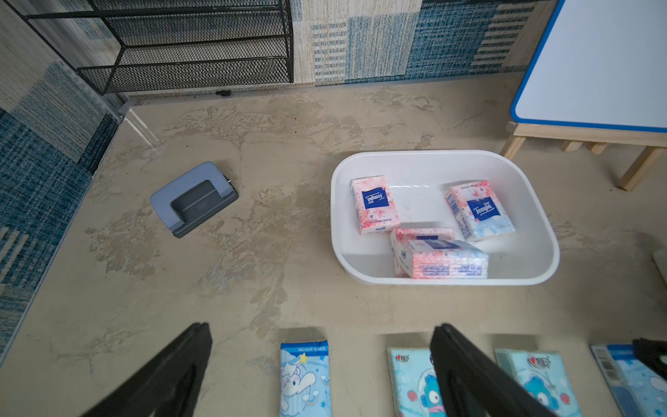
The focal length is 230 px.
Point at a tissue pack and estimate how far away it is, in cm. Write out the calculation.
Pixel: (483, 219)
Opposite edges: (465, 184), (490, 236)
Apparent size = √((490 - 465)² + (236 - 184)²) = 58 px
Actual size ≈ 7.1 cm
Distance from the camera = focal length · actual size / apparent size = 230 · 7.1 / 58 = 28.2 cm
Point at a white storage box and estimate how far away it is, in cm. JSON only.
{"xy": [422, 172], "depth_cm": 33.4}
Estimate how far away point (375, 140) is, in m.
0.408
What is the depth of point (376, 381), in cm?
25.0
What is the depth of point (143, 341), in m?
0.278
